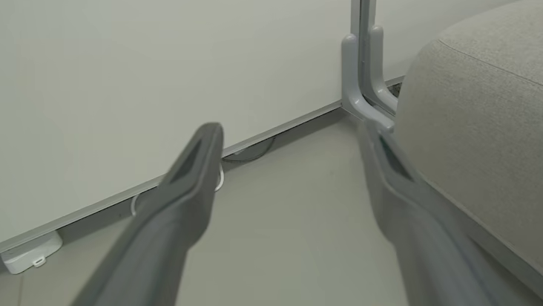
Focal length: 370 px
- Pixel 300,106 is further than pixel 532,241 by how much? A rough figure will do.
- around 38 cm
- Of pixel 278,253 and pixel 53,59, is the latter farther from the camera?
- no
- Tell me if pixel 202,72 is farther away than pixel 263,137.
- no
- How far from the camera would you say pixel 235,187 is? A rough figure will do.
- around 79 cm
